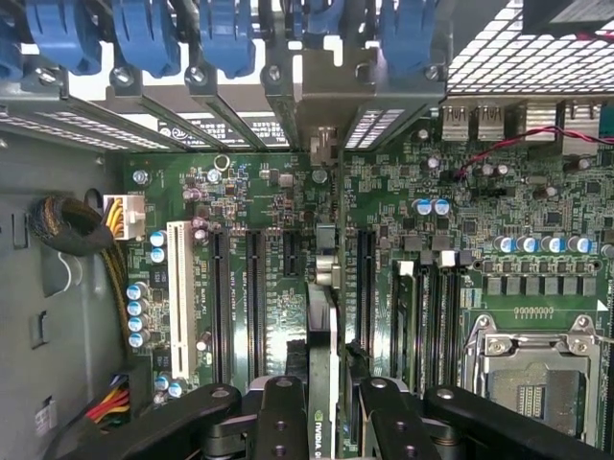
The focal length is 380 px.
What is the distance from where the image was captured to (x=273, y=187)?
209 mm

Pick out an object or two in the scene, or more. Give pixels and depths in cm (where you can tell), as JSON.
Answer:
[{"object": "motherboard", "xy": [269, 182], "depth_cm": 20.9}, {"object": "gpu", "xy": [324, 316]}]

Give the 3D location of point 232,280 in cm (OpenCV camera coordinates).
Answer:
(-4.1, 2.6, 21.3)

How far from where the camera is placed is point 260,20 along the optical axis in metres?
0.091

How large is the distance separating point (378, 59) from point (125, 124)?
9.4 cm

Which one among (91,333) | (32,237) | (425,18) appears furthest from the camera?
(91,333)

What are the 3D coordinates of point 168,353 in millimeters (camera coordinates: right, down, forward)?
(-79, 68, 215)

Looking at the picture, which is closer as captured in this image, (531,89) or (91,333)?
(531,89)

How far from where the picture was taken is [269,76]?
0.099 metres

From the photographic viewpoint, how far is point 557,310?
0.210m

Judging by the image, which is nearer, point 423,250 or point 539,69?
point 539,69

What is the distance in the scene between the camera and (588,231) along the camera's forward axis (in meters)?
0.206

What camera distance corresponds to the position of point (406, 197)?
207mm

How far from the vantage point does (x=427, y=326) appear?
212mm

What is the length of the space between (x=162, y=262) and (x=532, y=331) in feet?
0.695

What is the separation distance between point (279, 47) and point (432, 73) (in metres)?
0.040

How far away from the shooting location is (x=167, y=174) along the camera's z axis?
0.210 metres

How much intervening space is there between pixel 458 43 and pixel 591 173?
145 millimetres
